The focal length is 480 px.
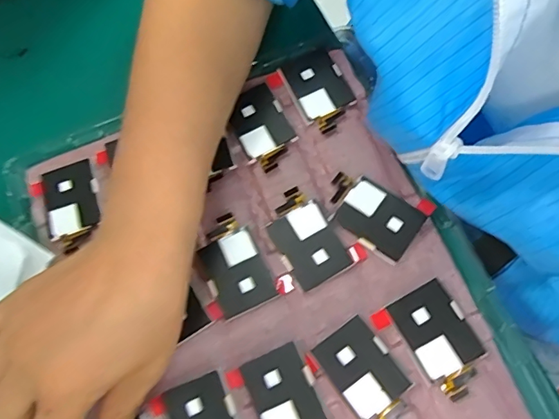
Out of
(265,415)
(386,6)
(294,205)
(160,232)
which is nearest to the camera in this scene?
(386,6)

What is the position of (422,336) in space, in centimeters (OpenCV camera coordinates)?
(7.8, 6.9, 26.1)

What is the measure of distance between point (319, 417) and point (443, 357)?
73 mm

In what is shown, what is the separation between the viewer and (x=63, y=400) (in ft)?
0.683

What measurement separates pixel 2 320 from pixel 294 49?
244 millimetres

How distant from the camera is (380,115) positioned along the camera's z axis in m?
0.263

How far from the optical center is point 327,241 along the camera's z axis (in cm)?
28.6

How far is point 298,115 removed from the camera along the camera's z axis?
32.1 centimetres

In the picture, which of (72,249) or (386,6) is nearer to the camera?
(386,6)

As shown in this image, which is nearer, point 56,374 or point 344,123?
point 56,374

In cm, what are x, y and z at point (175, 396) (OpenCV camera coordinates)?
(-5.7, 10.2, 26.6)

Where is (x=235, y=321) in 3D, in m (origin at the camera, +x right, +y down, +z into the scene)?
(-0.025, 0.065, 0.282)

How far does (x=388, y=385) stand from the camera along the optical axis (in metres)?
0.256

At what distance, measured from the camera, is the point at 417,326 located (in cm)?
26.4

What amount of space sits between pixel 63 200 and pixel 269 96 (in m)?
0.150

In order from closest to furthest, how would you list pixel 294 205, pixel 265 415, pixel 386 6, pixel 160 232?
pixel 386 6 → pixel 160 232 → pixel 265 415 → pixel 294 205

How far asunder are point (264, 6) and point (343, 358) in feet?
0.695

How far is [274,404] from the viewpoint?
0.259 metres

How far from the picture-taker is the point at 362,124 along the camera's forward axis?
1.022ft

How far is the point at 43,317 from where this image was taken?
22.2cm

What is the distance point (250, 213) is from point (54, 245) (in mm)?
123

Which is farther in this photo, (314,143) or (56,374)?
(314,143)

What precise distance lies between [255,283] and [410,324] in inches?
3.53
